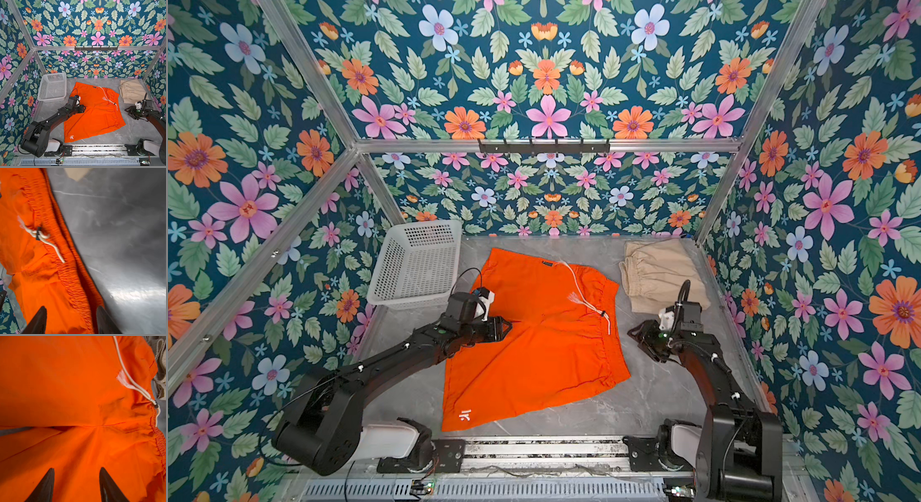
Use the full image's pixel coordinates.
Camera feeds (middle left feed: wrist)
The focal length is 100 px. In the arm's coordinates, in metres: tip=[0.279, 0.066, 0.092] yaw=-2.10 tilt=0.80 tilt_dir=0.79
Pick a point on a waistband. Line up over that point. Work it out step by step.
Waistband: at (69, 279)
Spot straight below the gripper: (68, 310)
Error right in the image ≈ -0.055 m
Error up in the image ≈ -0.013 m (measured in the arm's xy plane; from this camera angle, the point appears above the landing spot)
Image right, in the arm's axes = (cos(yaw), sin(yaw)) = (cos(-2.10), sin(-2.10)) = (-0.505, -0.863)
Image up, in the arm's axes = (-sin(yaw), cos(yaw)) = (0.863, -0.505)
Move = error right · image right + error up · image up = -0.055 · (-0.505, -0.863) + (-0.013) · (0.863, -0.505) = (0.017, 0.054) m
Target = tip + move = (0.279, 0.066) + (0.017, 0.054) = (0.296, 0.120) m
Distance to move = √(0.017² + 0.054²) = 0.057 m
Already lined up (within 0.02 m)? 0.057 ≥ 0.02, so no
